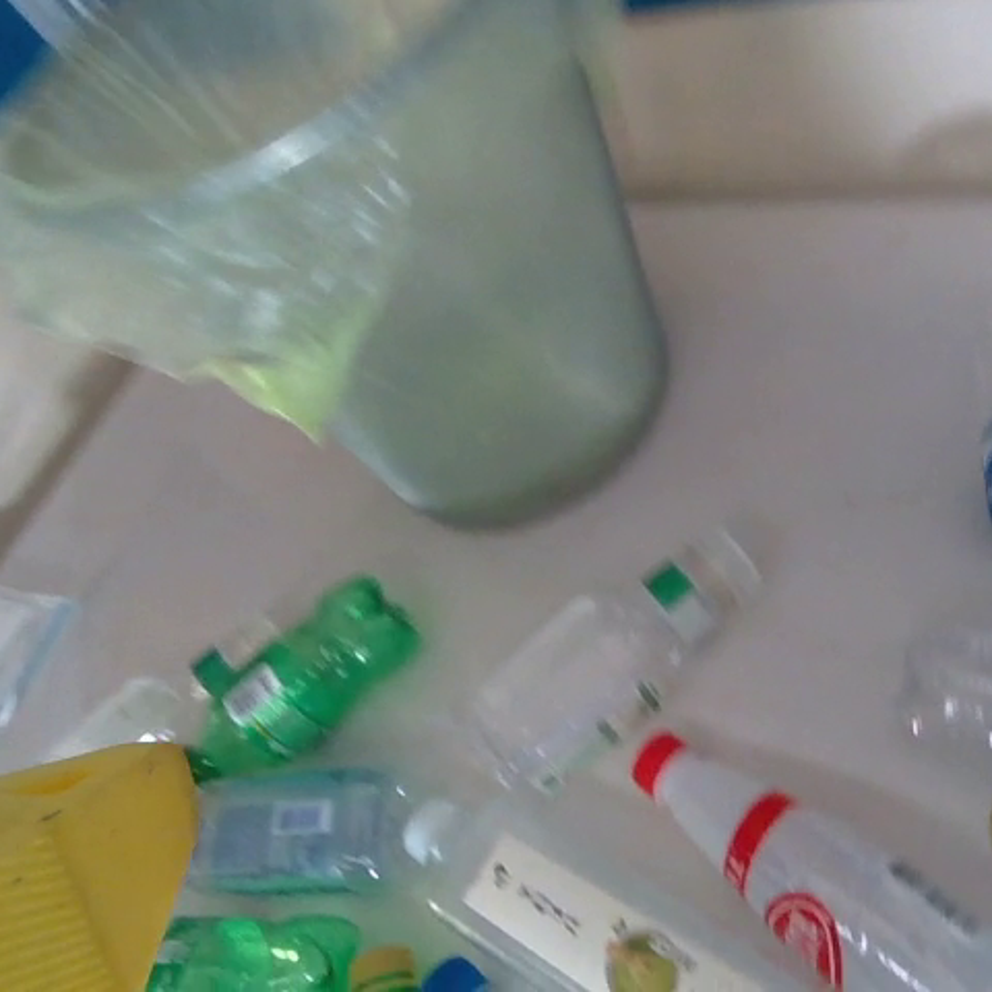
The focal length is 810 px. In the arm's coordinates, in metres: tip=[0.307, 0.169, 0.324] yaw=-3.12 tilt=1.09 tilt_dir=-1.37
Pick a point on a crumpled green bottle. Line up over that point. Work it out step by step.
Crumpled green bottle: pixel (308, 664)
Spot straight below the gripper: (817, 962)
Error right in the picture ≈ -0.250 m
Error up in the picture ≈ 0.147 m
Picture right, in the arm's axes = (cos(yaw), sin(yaw)) = (cos(-3.12), sin(-3.12)) = (-1.000, -0.022)
Picture up, in the arm's axes = (-sin(yaw), cos(yaw)) = (0.022, -1.000)
Move = error right * picture right + error up * picture up = -0.250 * (-1.000, -0.022) + 0.147 * (0.022, -1.000) = (0.253, -0.141) m
Goal = tip + move = (0.307, 0.169) + (0.253, -0.141) = (0.560, 0.028) m
Distance to move = sqrt(0.253^2 + (-0.141)^2) = 0.290 m
Lined up to begin with (within 0.02 m)? 0.290 >= 0.02, so no
